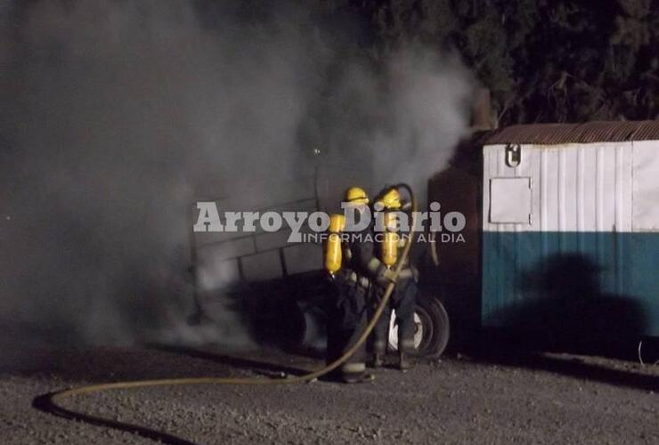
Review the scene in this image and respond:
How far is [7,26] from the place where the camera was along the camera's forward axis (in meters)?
16.9

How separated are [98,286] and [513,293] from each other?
6.68 m

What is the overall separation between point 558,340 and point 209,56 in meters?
6.68

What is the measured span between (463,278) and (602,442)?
4808 millimetres

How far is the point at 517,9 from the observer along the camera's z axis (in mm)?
24953

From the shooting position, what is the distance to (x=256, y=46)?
15.9 m

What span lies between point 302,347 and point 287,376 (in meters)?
1.82

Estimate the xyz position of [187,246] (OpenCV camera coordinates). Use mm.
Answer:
(-1920, 331, 13984)

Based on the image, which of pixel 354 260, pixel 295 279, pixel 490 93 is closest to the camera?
pixel 354 260

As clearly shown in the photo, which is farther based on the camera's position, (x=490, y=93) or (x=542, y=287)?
(x=490, y=93)

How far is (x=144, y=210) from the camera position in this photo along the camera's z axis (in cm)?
1455

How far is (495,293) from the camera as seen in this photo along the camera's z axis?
1154 centimetres

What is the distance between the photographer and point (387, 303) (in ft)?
34.8

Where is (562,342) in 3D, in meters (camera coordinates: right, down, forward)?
(2.78, 1.43, 12.34)

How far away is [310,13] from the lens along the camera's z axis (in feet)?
67.7

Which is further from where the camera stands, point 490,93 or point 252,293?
point 490,93

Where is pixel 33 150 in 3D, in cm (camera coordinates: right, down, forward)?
(-465, -113, 1627)

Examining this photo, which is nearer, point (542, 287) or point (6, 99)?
point (542, 287)

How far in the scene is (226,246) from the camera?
1337cm

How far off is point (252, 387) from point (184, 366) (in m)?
1.55

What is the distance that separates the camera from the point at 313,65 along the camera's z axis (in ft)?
55.6

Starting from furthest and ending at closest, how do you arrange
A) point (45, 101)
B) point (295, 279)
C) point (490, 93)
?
point (490, 93)
point (45, 101)
point (295, 279)

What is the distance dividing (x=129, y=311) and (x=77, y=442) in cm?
727
